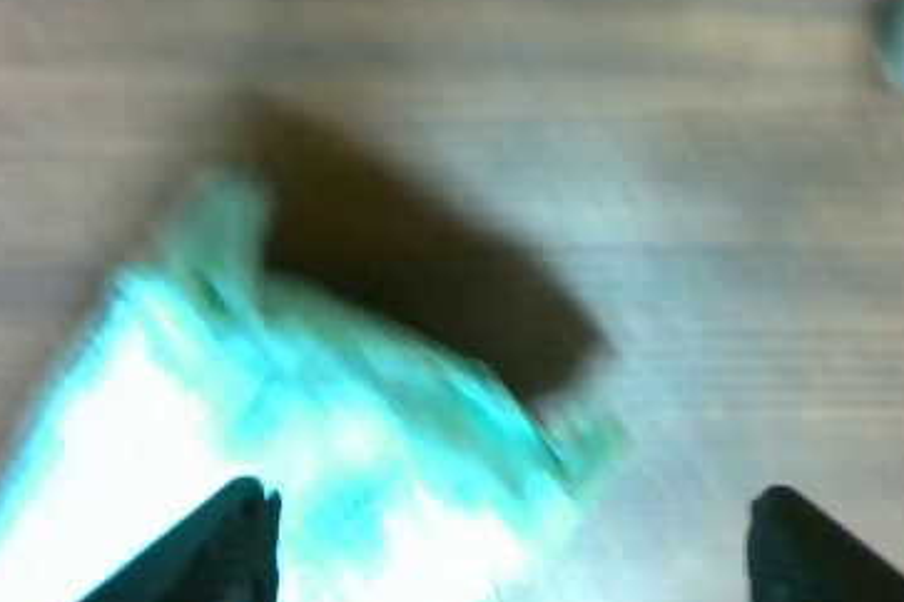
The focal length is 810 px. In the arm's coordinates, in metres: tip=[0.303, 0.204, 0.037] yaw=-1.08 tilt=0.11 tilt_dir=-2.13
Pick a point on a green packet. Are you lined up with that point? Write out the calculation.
Green packet: pixel (447, 493)
Going straight down, the gripper lands at: (521, 311)
Gap right in the image ~ -0.012 m
Gap up in the image ~ -0.013 m
Image right, in the arm's axes = (cos(yaw), sin(yaw)) = (cos(-1.08), sin(-1.08)) = (0.471, -0.882)
Image up, in the arm's axes = (-sin(yaw), cos(yaw)) = (0.882, 0.471)
Move = gap right * image right + gap up * image up = -0.012 * (0.471, -0.882) + (-0.013) * (0.882, 0.471) = (-0.017, 0.004) m
New position = tip + move = (0.303, 0.204) + (-0.017, 0.004) = (0.286, 0.208) m
Distance to move = sqrt((-0.017)**2 + 0.004**2) = 0.017 m
Lined up (within 0.02 m)? 0.017 < 0.02, so yes
